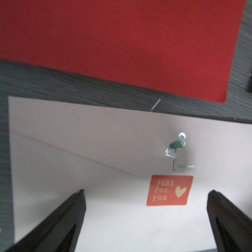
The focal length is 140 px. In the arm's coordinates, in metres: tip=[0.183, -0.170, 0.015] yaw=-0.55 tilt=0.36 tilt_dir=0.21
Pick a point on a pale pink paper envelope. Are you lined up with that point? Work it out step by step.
Pale pink paper envelope: pixel (91, 141)
Where the gripper would land: (140, 194)
Gap right in the picture ≈ -0.030 m
Gap up in the picture ≈ 0.040 m
Picture right, in the arm's axes = (cos(yaw), sin(yaw)) = (cos(-0.55), sin(-0.55)) = (0.853, -0.523)
Picture up, in the arm's axes = (-sin(yaw), cos(yaw)) = (0.523, 0.853)
Move = gap right · picture right + gap up · picture up = -0.030 · (0.853, -0.523) + 0.040 · (0.523, 0.853) = (-0.005, 0.050) m
Target = tip + move = (0.183, -0.170) + (-0.005, 0.050) = (0.178, -0.120) m
Length of the move = √((-0.005)² + 0.050²) = 0.050 m
Lined up (within 0.02 m)? 0.050 ≥ 0.02, so no
